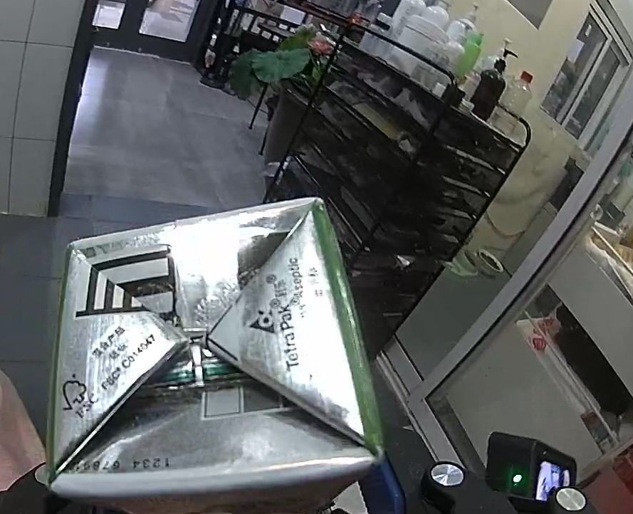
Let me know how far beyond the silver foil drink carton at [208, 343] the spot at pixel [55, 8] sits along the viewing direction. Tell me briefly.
Around 31.2 in, I think.
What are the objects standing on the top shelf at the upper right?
Plastic bottles and containers
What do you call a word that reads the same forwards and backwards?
A palindrome
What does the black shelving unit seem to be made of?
It seems to be made of black metal.
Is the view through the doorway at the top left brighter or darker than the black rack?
Brighter
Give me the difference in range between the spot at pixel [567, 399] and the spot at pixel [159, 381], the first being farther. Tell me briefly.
Approximately 35.5 in.
